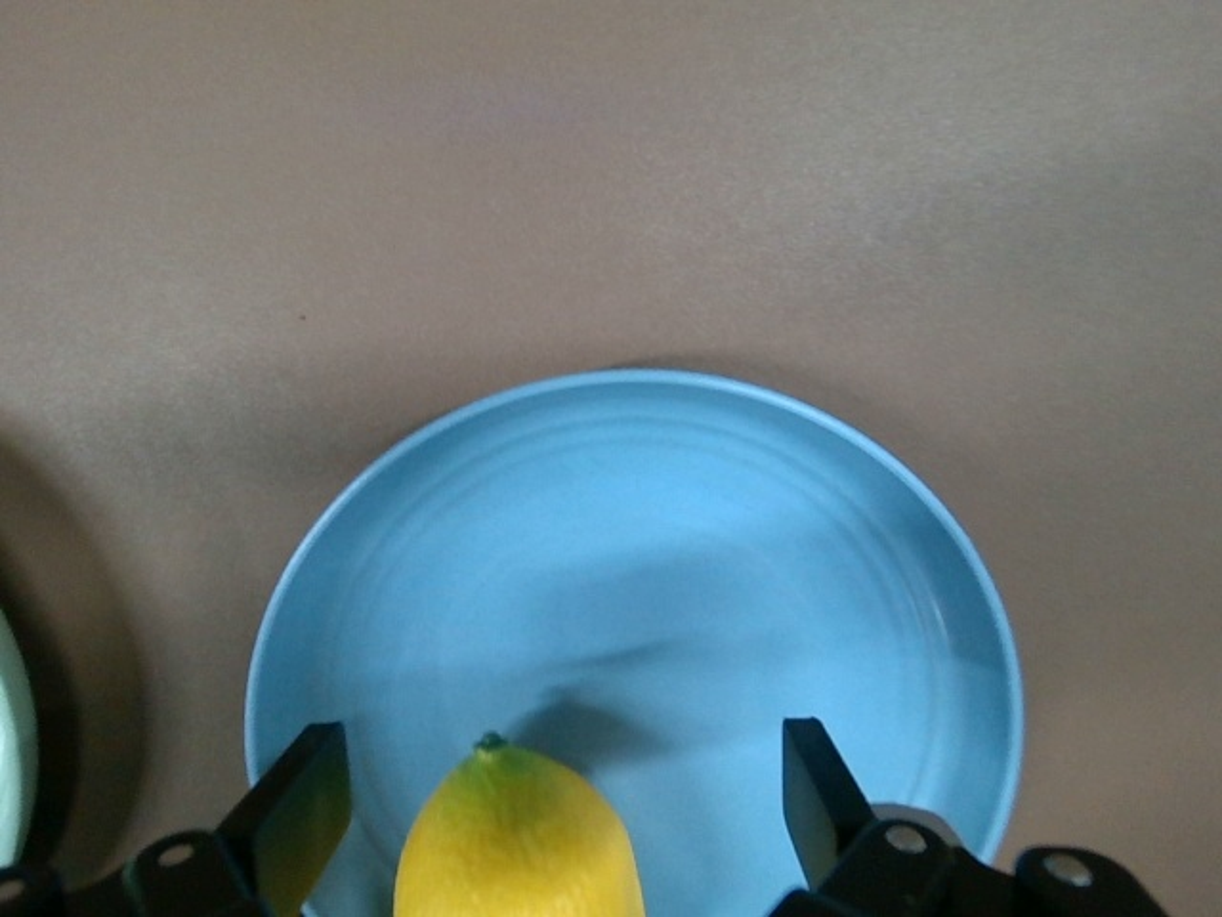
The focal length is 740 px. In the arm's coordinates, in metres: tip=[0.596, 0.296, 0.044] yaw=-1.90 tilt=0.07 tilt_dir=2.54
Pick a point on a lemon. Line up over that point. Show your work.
Lemon: at (518, 841)
Spot straight below the gripper: (577, 650)
Gap right in the image ≈ -0.012 m
Gap up in the image ≈ -0.026 m
Image right, in the arm's axes = (cos(yaw), sin(yaw)) = (cos(-1.90), sin(-1.90)) = (-0.323, -0.946)
Image up, in the arm's axes = (-sin(yaw), cos(yaw)) = (0.946, -0.323)
Move = gap right × image right + gap up × image up = -0.012 × (-0.323, -0.946) + (-0.026) × (0.946, -0.323) = (-0.021, 0.020) m
Target = tip + move = (0.596, 0.296) + (-0.021, 0.020) = (0.575, 0.316) m
Distance to move = √((-0.021)² + 0.020²) = 0.029 m
Lined up before the move (within 0.02 m)? 0.029 ≥ 0.02, so no
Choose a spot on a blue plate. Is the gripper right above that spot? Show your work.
Blue plate: at (764, 554)
Spot straight below the gripper: (577, 650)
Gap right in the image ≈ 0.051 m
Gap up in the image ≈ 0.028 m
Image right, in the arm's axes = (cos(yaw), sin(yaw)) = (cos(-1.90), sin(-1.90)) = (-0.323, -0.946)
Image up, in the arm's axes = (-sin(yaw), cos(yaw)) = (0.946, -0.323)
Move = gap right × image right + gap up × image up = 0.051 × (-0.323, -0.946) + 0.028 × (0.946, -0.323) = (0.010, -0.057) m
Target = tip + move = (0.596, 0.296) + (0.010, -0.057) = (0.606, 0.239) m
Distance to move = √(0.010² + (-0.057)²) = 0.058 m
Lined up (within 0.02 m)? 0.058 ≥ 0.02, so no
